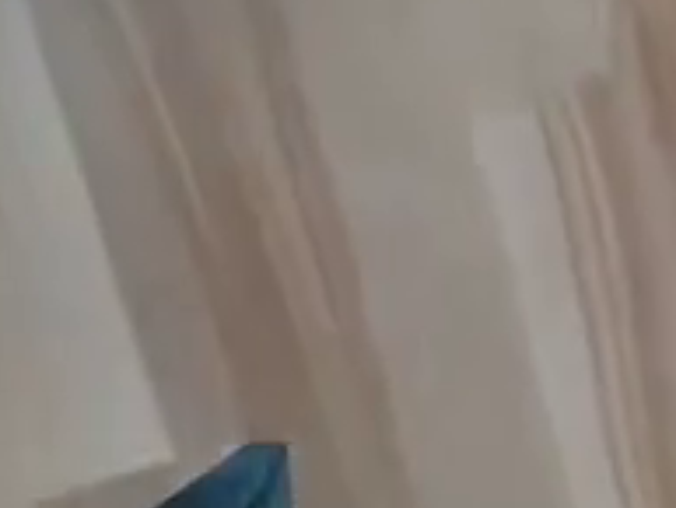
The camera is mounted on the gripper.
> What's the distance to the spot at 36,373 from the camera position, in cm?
about 25.8 cm
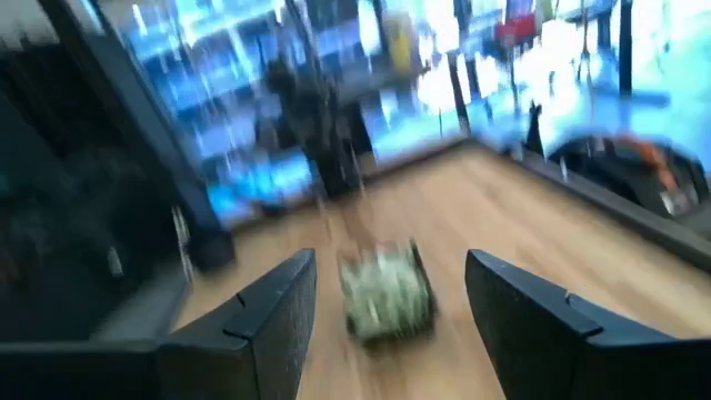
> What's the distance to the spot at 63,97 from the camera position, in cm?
about 190.5 cm
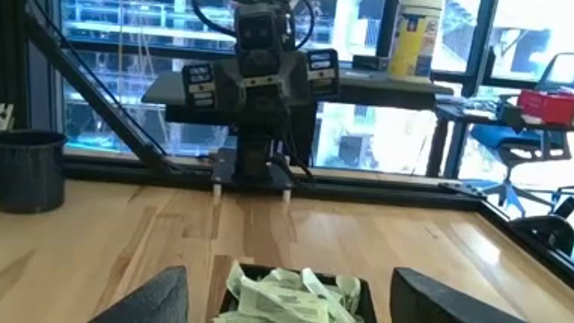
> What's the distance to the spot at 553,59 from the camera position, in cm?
about 349.7 cm
